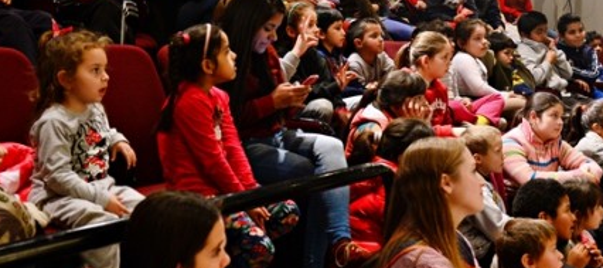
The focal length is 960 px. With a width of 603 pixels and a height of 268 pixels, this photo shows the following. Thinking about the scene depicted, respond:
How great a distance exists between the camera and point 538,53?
651cm

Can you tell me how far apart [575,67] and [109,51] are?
4.86 meters

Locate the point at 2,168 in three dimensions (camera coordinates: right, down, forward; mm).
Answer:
(-772, 88, 2444)

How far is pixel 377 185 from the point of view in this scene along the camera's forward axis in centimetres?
322

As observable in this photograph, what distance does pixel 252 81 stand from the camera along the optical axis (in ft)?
11.1

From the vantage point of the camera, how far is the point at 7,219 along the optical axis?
6.20 ft

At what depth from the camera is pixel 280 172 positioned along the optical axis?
318cm

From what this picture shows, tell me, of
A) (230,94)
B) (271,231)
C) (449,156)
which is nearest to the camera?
(449,156)

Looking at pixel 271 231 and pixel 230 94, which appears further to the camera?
pixel 230 94

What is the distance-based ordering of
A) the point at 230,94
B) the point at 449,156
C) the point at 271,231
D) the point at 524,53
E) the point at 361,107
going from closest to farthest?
the point at 449,156 < the point at 271,231 < the point at 230,94 < the point at 361,107 < the point at 524,53

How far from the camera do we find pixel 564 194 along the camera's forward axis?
3276 mm

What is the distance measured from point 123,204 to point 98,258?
0.43m

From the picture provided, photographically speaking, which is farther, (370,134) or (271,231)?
(370,134)

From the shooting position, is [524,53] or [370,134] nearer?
[370,134]

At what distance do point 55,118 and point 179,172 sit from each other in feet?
1.67

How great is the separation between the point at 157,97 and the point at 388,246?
1.26 meters

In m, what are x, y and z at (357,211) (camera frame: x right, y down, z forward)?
(0.18, 0.26, 3.16)

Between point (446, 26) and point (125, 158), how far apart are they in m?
3.25

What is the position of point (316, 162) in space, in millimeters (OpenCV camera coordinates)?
(50, 96, 3260)

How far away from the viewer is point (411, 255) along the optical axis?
2061 mm

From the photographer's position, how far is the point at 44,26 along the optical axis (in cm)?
333

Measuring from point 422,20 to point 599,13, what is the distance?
2.55 m

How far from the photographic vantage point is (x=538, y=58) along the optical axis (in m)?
6.44
